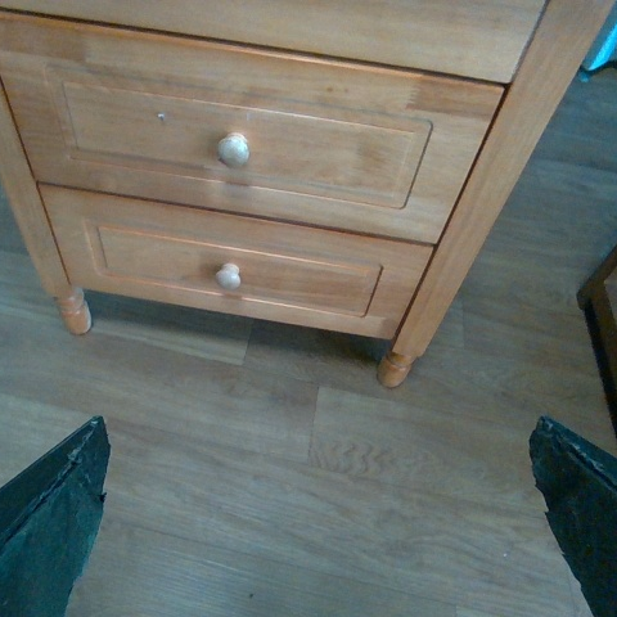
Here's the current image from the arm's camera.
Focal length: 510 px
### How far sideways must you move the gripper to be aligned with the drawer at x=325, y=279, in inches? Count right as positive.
+1.9

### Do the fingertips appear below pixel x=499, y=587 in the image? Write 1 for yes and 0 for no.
0

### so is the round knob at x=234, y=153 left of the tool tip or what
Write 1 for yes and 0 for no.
1

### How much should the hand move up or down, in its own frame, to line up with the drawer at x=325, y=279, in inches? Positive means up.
-6.2

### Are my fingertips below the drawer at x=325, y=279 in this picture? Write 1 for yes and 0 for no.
1

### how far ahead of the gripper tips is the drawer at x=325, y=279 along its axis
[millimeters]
386

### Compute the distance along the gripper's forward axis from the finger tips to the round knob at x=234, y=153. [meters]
0.324

